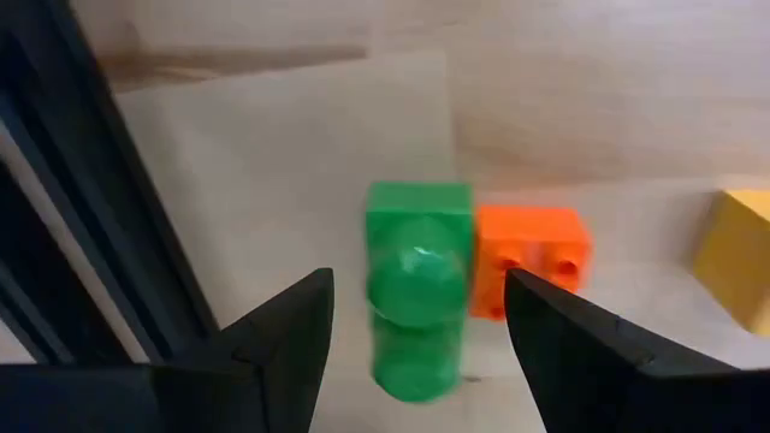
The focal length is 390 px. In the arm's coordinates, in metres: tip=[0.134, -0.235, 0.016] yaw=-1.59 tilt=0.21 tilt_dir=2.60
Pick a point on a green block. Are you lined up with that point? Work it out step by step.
Green block: pixel (416, 289)
Where the gripper would land: (423, 287)
Error right in the image ~ -0.002 m
Error up in the image ~ 0.005 m
Image right, in the arm's axes = (cos(yaw), sin(yaw)) = (cos(-1.59), sin(-1.59)) = (-0.019, -1.000)
Image up, in the arm's axes = (-sin(yaw), cos(yaw)) = (1.000, -0.019)
Move = error right * image right + error up * image up = -0.002 * (-0.019, -1.000) + 0.005 * (1.000, -0.019) = (0.005, 0.002) m
New position = tip + move = (0.134, -0.235) + (0.005, 0.002) = (0.139, -0.233) m
Distance to move = sqrt(0.005**2 + 0.002**2) = 0.005 m
Lined up (within 0.02 m)? 0.005 < 0.02, so yes
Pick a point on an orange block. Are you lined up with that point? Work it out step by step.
Orange block: pixel (529, 259)
Where the gripper would land: (423, 287)
Error right in the image ~ 0.029 m
Error up in the image ~ 0.007 m
Image right, in the arm's axes = (cos(yaw), sin(yaw)) = (cos(-1.59), sin(-1.59)) = (-0.019, -1.000)
Image up, in the arm's axes = (-sin(yaw), cos(yaw)) = (1.000, -0.019)
Move = error right * image right + error up * image up = 0.029 * (-0.019, -1.000) + 0.007 * (1.000, -0.019) = (0.006, -0.029) m
New position = tip + move = (0.134, -0.235) + (0.006, -0.029) = (0.140, -0.264) m
Distance to move = sqrt(0.006**2 + (-0.029)**2) = 0.030 m
Lined up (within 0.02 m)? 0.030 >= 0.02, so no
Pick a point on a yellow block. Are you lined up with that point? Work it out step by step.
Yellow block: pixel (736, 255)
Where the gripper would land: (423, 287)
Error right in the image ~ 0.090 m
Error up in the image ~ 0.006 m
Image right, in the arm's axes = (cos(yaw), sin(yaw)) = (cos(-1.59), sin(-1.59)) = (-0.019, -1.000)
Image up, in the arm's axes = (-sin(yaw), cos(yaw)) = (1.000, -0.019)
Move = error right * image right + error up * image up = 0.090 * (-0.019, -1.000) + 0.006 * (1.000, -0.019) = (0.004, -0.090) m
New position = tip + move = (0.134, -0.235) + (0.004, -0.090) = (0.138, -0.325) m
Distance to move = sqrt(0.004**2 + (-0.090)**2) = 0.090 m
Lined up (within 0.02 m)? 0.090 >= 0.02, so no
